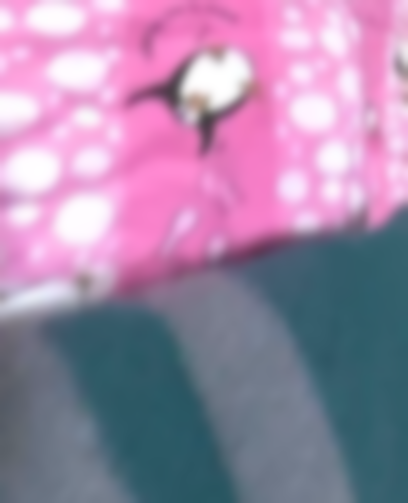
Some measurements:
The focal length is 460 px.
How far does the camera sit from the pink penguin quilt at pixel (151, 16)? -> around 17.9 cm
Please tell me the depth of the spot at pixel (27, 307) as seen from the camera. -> around 15.0 cm
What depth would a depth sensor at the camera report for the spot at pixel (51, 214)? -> around 15.6 cm
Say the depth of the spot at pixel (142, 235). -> around 18.3 cm
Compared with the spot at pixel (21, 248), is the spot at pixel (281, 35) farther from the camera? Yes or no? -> yes
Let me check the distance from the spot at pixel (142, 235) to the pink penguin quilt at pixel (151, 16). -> around 9.7 cm
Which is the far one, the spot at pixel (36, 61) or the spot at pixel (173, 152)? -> the spot at pixel (173, 152)
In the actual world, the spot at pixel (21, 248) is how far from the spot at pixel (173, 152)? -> around 7.6 cm
